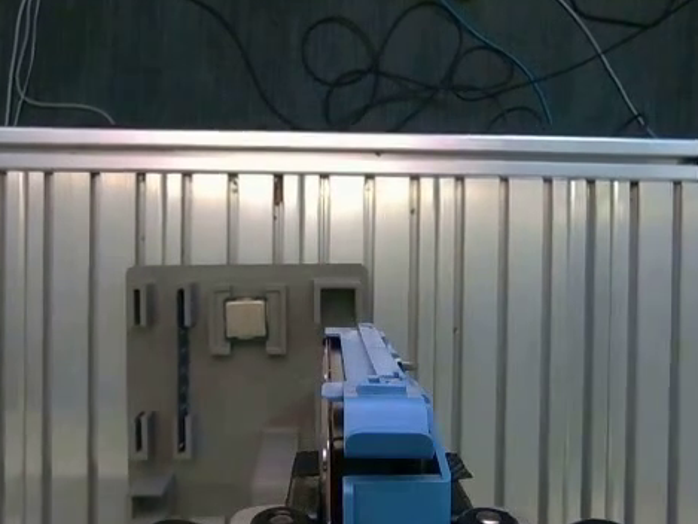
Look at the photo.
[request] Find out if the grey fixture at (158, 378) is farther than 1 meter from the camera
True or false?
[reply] false
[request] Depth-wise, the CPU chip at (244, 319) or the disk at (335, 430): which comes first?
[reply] disk
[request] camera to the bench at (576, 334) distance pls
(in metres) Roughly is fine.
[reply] 0.53
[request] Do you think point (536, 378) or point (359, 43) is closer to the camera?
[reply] point (536, 378)
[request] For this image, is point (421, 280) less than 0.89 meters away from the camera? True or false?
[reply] true
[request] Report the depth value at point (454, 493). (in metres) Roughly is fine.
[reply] 0.13
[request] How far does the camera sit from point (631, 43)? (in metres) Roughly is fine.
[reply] 1.40
